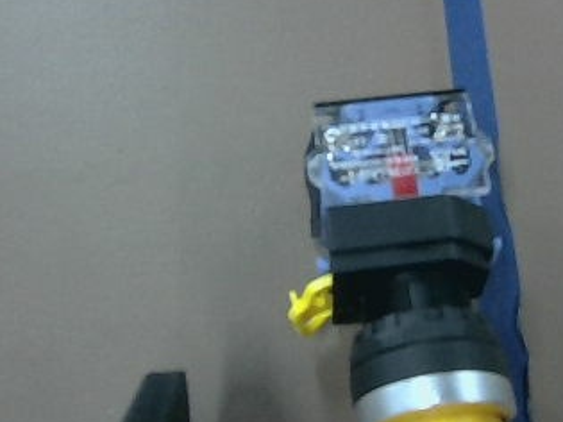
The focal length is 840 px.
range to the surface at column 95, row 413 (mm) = 175
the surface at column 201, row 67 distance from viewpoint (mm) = 210
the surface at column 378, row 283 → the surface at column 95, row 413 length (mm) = 65
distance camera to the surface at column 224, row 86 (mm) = 208
